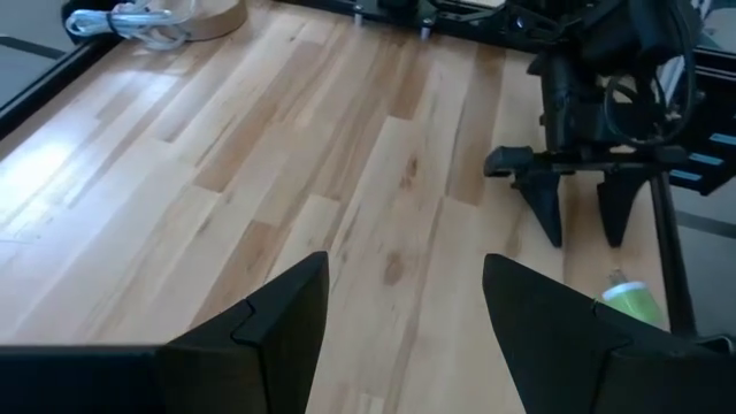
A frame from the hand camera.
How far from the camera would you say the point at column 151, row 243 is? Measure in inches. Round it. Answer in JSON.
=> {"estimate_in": 14}
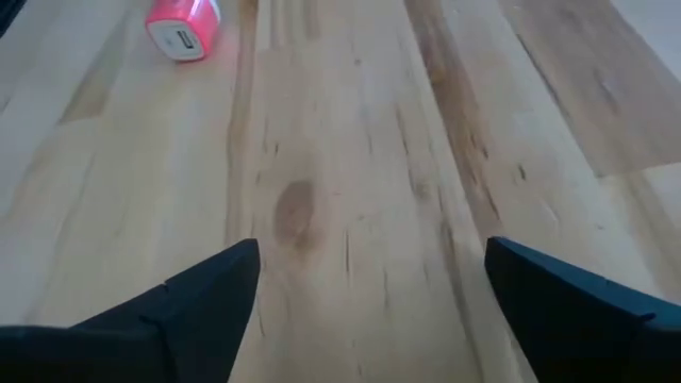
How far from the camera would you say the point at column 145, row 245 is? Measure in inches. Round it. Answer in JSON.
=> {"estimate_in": 6}
